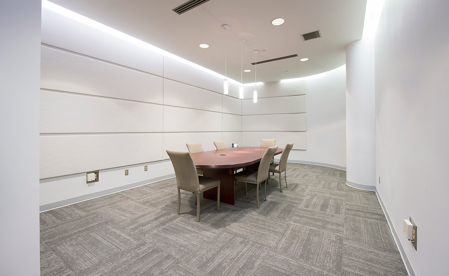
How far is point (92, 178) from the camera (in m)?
3.412
